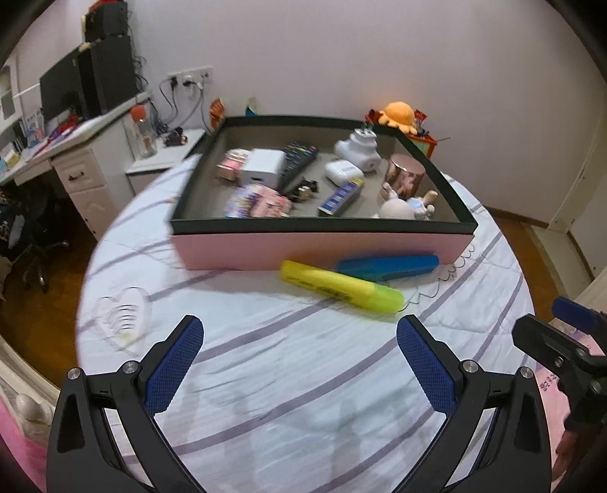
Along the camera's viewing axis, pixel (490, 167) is 1189 mm out.
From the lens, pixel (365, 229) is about 175 mm away.
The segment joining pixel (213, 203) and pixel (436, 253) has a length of 246 mm.
